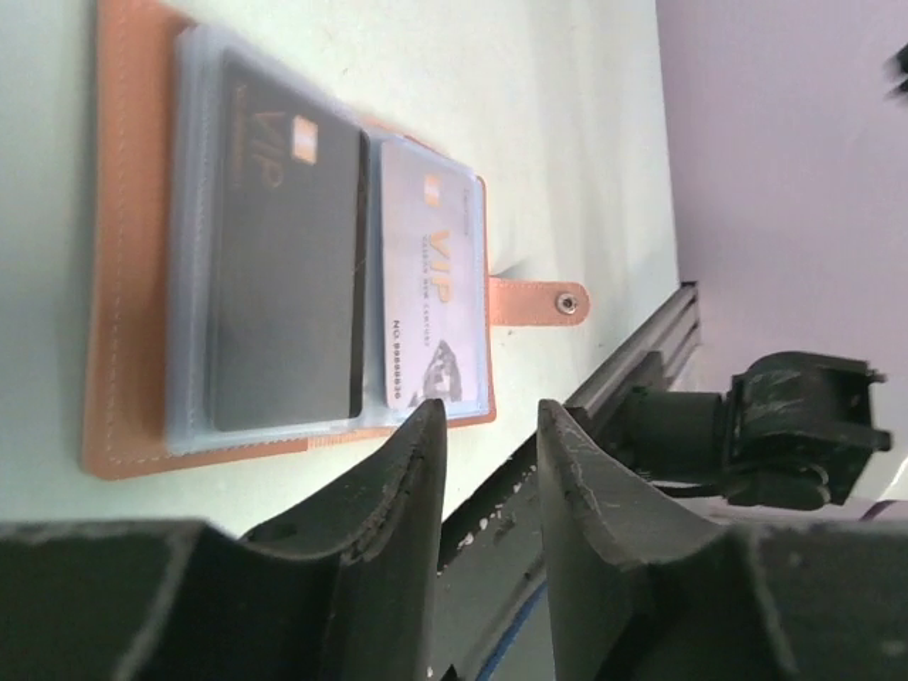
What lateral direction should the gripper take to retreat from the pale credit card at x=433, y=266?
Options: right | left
right

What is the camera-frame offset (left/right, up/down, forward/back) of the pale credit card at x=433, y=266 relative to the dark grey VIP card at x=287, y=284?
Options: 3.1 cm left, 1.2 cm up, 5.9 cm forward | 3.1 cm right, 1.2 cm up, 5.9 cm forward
3.1 cm right, 1.2 cm up, 5.9 cm forward

